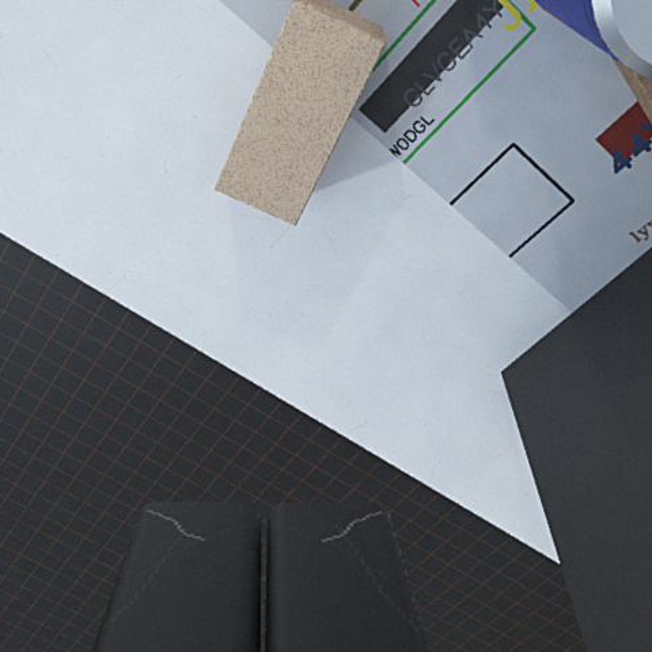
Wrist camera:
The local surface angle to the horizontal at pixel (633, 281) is 90 degrees.
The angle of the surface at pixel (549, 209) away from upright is 90 degrees.
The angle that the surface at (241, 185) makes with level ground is 0 degrees.
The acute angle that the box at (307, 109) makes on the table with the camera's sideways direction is 64 degrees.
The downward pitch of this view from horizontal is 60 degrees.
